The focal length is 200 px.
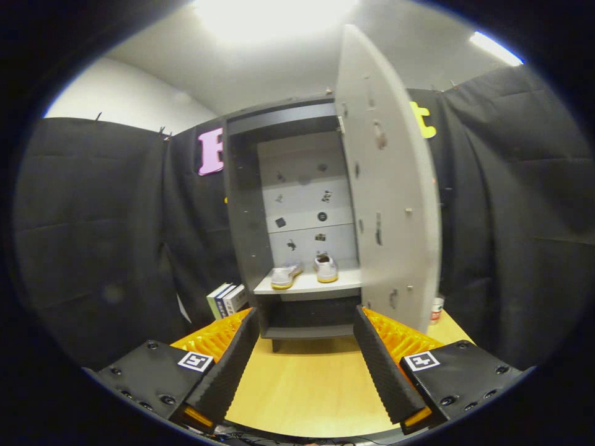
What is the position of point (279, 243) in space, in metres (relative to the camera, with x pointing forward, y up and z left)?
(0.837, -0.095, 0.076)

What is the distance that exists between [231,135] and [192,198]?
589mm

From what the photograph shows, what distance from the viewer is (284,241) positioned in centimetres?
83.2

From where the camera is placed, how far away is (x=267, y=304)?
0.641m

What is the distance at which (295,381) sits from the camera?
427mm

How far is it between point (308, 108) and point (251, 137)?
0.688 ft

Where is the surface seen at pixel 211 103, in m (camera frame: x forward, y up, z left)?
(1.907, 1.692, 1.087)

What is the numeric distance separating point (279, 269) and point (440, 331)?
2.120 feet

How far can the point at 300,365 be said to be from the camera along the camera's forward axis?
51.1 cm

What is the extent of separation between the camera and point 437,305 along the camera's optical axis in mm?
556

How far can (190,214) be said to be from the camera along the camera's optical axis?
3.161ft

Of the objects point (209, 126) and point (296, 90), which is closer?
point (209, 126)

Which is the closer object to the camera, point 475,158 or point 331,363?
point 331,363

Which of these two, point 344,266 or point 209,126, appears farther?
point 209,126

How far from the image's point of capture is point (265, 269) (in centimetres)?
71.9

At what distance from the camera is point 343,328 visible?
548 mm

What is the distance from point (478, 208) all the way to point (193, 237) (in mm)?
1405

